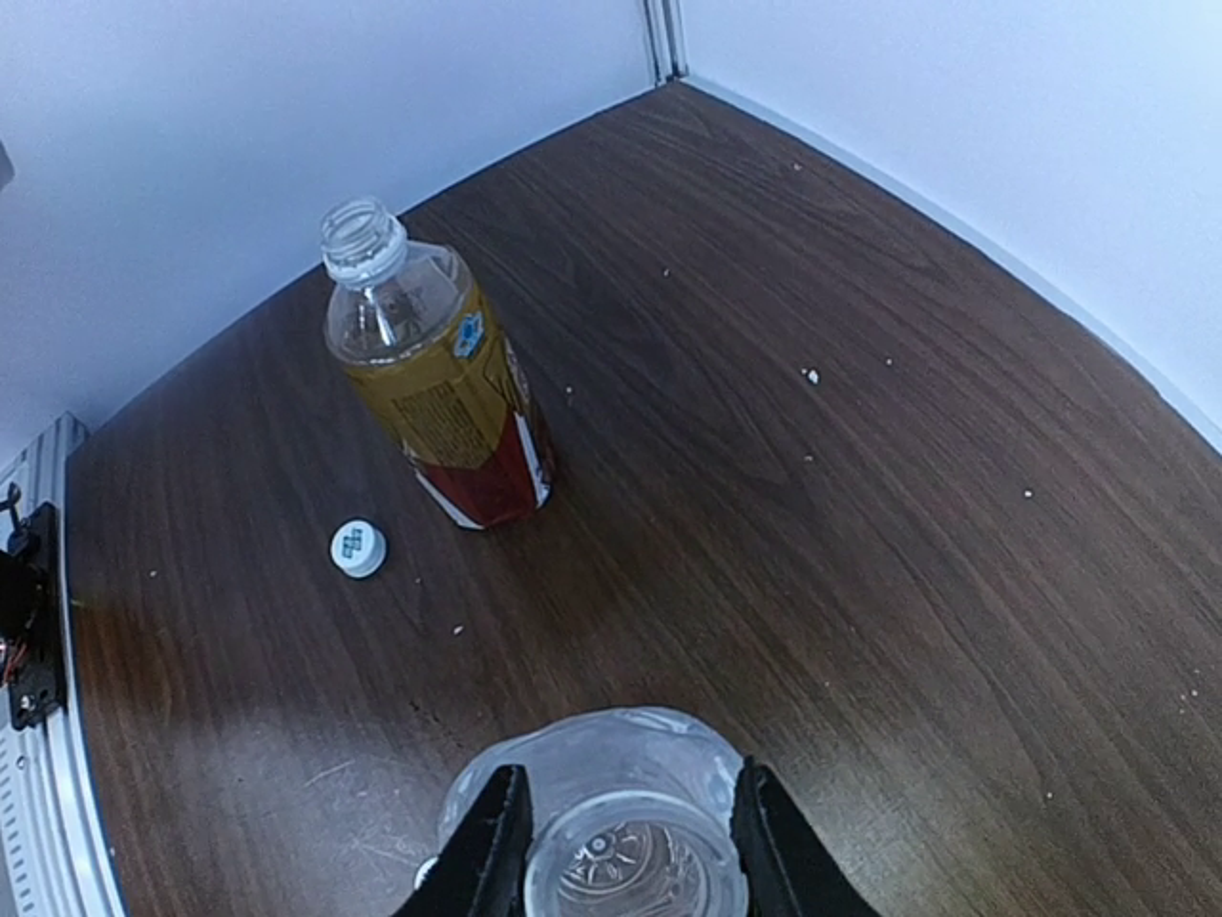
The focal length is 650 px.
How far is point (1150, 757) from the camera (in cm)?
21.2
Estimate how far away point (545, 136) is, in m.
0.550
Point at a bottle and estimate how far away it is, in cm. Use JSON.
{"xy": [417, 339], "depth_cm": 22.6}
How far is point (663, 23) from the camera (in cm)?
56.2
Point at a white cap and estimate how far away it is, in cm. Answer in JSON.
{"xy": [358, 545], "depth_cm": 33.6}
